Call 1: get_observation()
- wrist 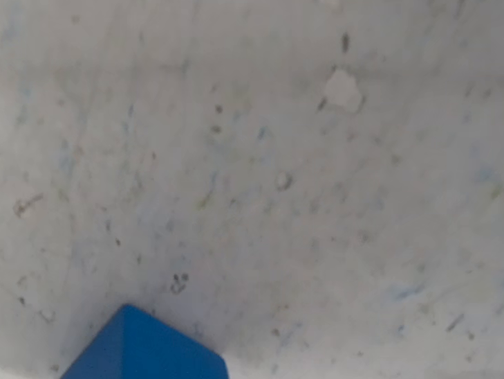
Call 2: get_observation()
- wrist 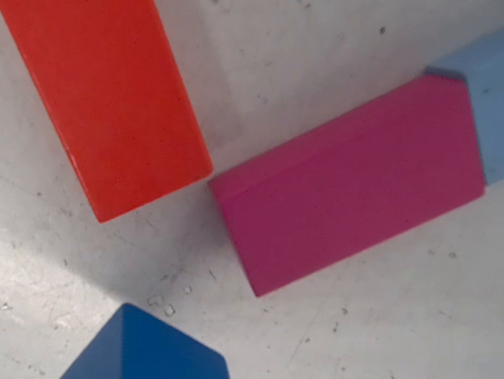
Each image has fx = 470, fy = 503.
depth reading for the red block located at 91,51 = 4 in
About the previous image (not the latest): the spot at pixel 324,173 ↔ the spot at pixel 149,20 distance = 2 in
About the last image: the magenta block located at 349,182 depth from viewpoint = 5 in
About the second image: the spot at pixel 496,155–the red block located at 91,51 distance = 4 in
